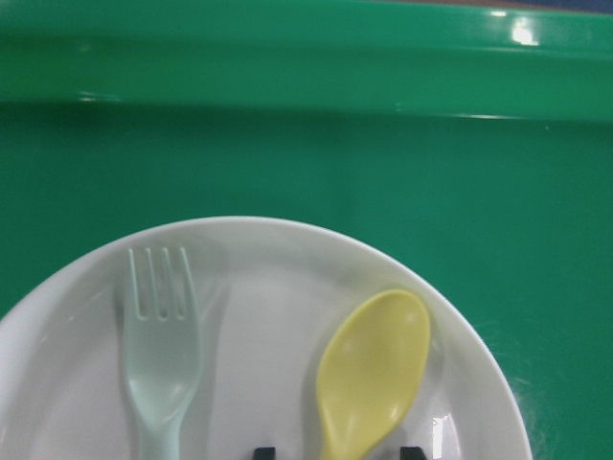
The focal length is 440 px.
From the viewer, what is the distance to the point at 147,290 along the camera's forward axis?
0.143 m

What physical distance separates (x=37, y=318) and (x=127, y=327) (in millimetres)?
26

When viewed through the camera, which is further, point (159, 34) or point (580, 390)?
point (580, 390)

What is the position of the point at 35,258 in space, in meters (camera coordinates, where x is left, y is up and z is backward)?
(0.092, -0.009, -0.152)

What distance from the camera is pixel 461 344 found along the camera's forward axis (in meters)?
0.141

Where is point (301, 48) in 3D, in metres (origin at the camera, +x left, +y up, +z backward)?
(0.002, 0.054, -0.131)

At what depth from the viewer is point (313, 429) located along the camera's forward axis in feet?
0.493

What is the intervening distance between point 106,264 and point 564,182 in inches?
6.32

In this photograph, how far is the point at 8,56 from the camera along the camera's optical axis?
5.20 inches

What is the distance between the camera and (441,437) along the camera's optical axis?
0.150m

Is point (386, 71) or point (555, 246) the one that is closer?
point (386, 71)

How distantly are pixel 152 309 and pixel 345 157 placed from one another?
0.273 ft

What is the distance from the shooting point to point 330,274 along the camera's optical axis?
0.485 feet

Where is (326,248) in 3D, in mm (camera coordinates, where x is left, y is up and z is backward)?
(-6, -5, -141)

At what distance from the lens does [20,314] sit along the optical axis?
132mm

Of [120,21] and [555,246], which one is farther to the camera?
[555,246]

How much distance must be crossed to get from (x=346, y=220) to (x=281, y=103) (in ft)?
0.153

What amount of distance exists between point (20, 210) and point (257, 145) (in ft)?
0.274

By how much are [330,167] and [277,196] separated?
22 mm

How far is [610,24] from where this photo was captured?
0.440 ft

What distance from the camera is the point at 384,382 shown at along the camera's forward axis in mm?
146
